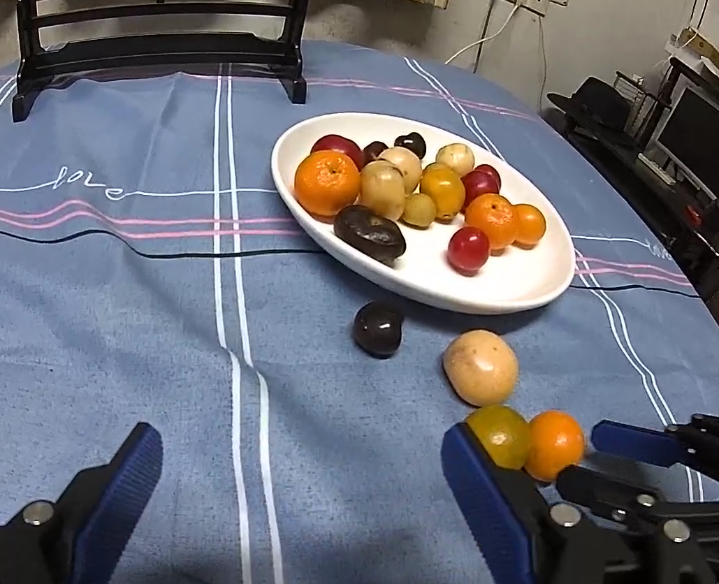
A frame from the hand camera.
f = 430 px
Is point (141, 225) set back farther from the camera than point (105, 142)?
Nope.
What's the distance to point (329, 282) from the camera position? Use metres.
0.275
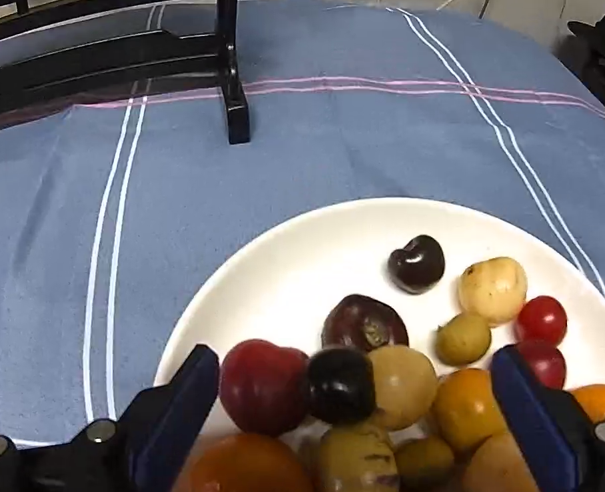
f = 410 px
Is point (314, 402) set back farther from the camera than point (445, 59)?
Nope.
What's the distance to point (440, 435) from the camera position? Use metres.
0.162
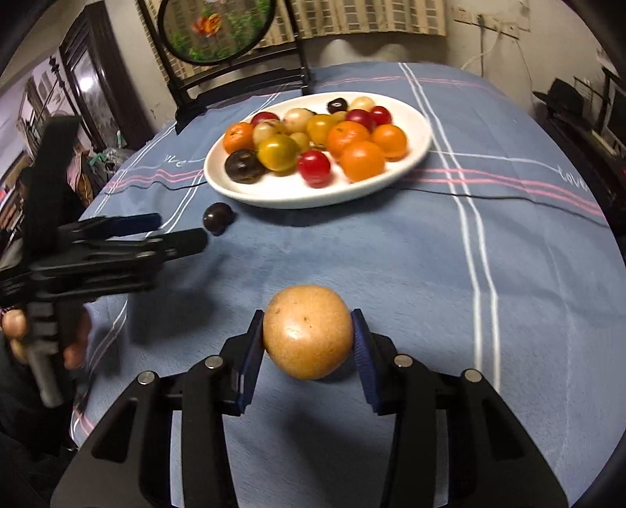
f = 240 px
Is point (280, 387) set back farther from the camera than point (159, 226)?
Nope.
What's the distance to point (262, 274) from the camera position? Use metres.
0.179
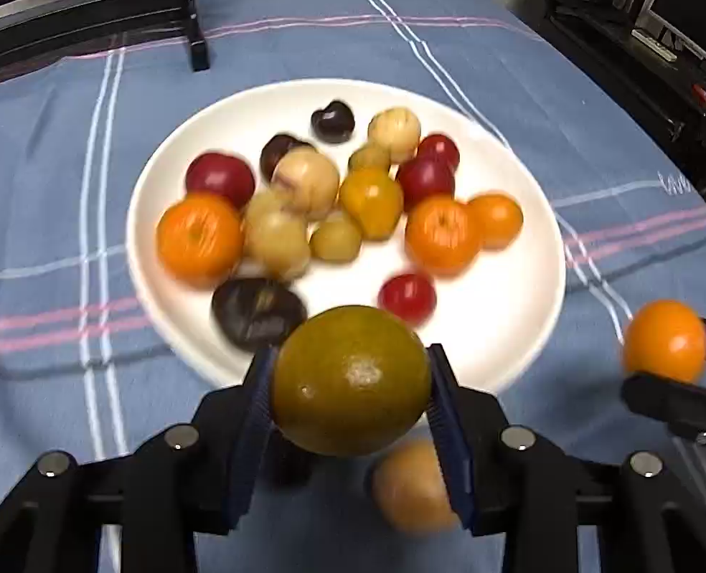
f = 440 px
Is point (124, 398) set back farther from the camera than point (512, 237)?
Nope.
What's the distance to point (227, 355) from the camera position? Use metres.
0.200
